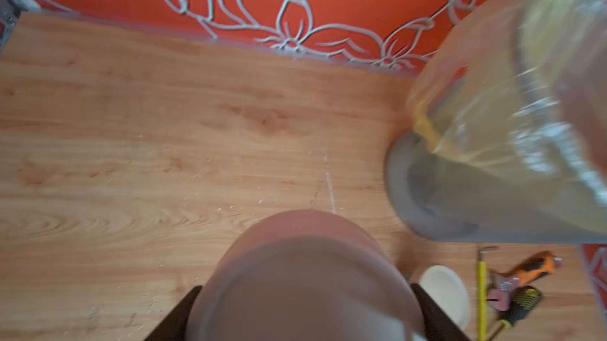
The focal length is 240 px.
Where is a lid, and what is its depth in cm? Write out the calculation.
Pixel: (303, 270)
Edges: (193, 309), (419, 309)
Size in the image = 419 − 193 = 226 px
Physical size ≈ 7.1 cm
Distance from the camera = focal length × physical size ÷ size in the image = 240 × 7.1 ÷ 226 = 7.5 cm
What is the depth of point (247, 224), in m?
0.379
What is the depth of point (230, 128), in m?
0.427
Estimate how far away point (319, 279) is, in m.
0.074
